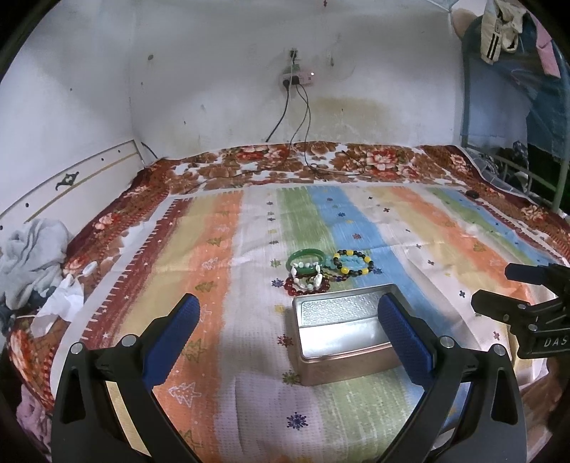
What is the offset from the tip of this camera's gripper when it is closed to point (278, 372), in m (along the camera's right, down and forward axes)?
(-0.013, 0.133, 0.100)

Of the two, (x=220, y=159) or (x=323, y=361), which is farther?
(x=220, y=159)

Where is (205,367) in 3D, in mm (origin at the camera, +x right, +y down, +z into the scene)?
(-107, 168, 228)

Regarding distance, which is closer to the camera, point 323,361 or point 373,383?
point 323,361

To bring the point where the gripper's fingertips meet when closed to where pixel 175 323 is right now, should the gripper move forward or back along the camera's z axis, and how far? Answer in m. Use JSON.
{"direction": "back", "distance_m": 0.050}

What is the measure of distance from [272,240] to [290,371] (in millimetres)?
298

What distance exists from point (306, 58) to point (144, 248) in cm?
114.4

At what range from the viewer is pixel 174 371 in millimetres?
216

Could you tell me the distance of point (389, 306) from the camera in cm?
9.7

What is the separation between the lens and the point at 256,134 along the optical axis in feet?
3.608

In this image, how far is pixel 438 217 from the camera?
0.570 metres

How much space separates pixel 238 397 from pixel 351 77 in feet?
4.404

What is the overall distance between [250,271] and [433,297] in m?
0.341

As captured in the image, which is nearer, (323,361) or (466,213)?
(323,361)

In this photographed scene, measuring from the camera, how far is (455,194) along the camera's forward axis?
0.756m

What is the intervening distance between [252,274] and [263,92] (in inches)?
39.79

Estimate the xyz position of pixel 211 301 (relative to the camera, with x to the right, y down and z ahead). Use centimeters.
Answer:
(-12.7, 10.9, 33.5)

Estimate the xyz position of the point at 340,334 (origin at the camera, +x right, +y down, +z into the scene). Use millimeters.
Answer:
(72, 138, 277)

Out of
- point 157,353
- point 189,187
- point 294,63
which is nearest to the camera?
point 157,353

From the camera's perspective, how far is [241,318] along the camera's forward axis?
306 millimetres

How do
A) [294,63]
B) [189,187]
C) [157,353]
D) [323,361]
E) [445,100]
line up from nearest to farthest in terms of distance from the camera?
[157,353]
[323,361]
[189,187]
[294,63]
[445,100]

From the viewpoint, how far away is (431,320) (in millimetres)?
272

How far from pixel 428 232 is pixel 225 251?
50.5cm

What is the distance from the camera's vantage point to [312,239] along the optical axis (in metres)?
0.486

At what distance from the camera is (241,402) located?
0.617ft

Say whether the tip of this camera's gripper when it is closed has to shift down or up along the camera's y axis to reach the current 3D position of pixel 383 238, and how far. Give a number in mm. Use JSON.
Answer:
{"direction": "up", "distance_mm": 27}

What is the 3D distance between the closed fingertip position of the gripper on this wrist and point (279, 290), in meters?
0.240
